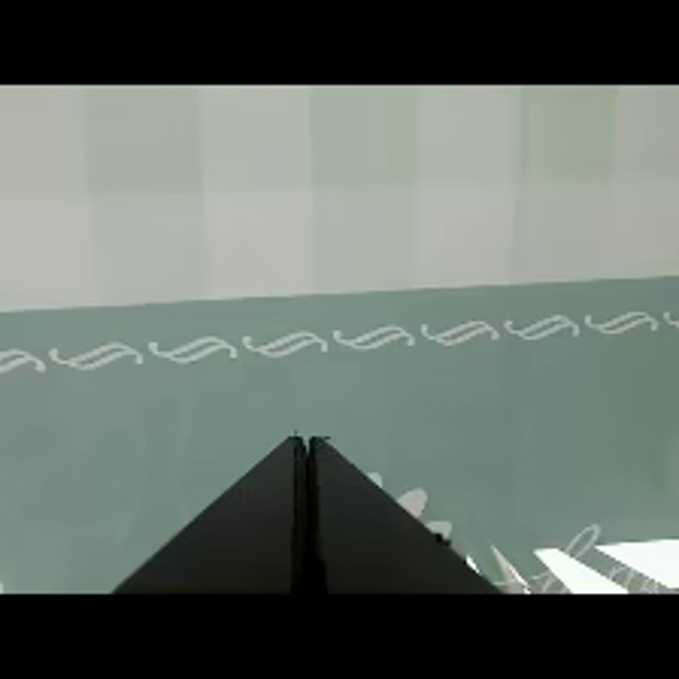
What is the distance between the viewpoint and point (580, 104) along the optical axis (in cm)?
27.2

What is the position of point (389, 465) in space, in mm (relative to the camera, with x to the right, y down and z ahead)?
(29, 46, 295)

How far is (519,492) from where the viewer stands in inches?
12.12

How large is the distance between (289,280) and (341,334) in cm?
2.9

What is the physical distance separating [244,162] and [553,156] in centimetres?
11.7

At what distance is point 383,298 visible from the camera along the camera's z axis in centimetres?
27.8

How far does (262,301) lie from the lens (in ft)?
0.89

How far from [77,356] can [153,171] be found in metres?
0.07

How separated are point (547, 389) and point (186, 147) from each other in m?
0.17

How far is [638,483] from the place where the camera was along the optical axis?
0.32 m

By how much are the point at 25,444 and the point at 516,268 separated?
0.20 m

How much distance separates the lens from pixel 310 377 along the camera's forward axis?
11.03 inches

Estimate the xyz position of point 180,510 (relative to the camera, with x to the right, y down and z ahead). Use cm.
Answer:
(-5.3, 6.2, 28.4)

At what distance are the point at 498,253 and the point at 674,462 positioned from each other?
0.13 metres

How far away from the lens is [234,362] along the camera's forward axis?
27.4 cm

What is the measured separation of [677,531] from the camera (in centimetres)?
32.6

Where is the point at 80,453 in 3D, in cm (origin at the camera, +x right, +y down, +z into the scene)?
(-8.8, 3.8, 27.1)

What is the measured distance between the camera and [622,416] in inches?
12.10
